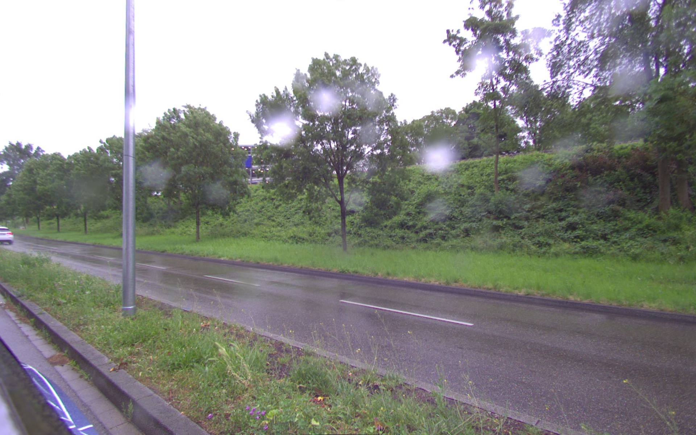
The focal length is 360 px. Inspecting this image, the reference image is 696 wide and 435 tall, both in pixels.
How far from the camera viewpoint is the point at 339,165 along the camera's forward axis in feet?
54.2

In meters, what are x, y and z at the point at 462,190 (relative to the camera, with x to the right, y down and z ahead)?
(7.26, -1.52, 21.97)

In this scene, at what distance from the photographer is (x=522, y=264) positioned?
12.0 m

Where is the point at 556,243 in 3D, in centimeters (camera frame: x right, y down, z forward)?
(855, 106, 1443)

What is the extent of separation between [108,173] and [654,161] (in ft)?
128

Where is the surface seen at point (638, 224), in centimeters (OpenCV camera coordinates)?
(1141, 32, 1393)

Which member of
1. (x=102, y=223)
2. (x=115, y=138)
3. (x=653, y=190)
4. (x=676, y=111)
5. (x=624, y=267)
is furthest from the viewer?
(x=102, y=223)

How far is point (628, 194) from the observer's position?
14886 mm

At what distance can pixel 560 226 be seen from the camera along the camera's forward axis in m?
15.1

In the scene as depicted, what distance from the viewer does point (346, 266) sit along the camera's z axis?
12510 millimetres

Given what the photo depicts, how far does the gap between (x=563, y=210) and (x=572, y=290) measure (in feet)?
34.8

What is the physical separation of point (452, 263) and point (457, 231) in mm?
6172

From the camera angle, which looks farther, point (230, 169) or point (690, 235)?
point (230, 169)

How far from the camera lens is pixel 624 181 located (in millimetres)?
16733

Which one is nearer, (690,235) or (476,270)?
(476,270)

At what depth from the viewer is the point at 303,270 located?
13236 millimetres

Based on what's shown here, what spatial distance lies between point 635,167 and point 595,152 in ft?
12.5

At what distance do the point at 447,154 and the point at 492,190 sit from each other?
34812 mm

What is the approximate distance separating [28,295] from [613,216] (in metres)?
19.1

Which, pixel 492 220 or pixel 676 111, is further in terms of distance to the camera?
pixel 492 220

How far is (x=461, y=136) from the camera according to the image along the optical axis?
1836cm

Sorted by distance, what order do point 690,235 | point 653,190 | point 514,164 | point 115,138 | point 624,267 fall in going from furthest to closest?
point 115,138, point 514,164, point 653,190, point 690,235, point 624,267

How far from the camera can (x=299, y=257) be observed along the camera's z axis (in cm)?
1555
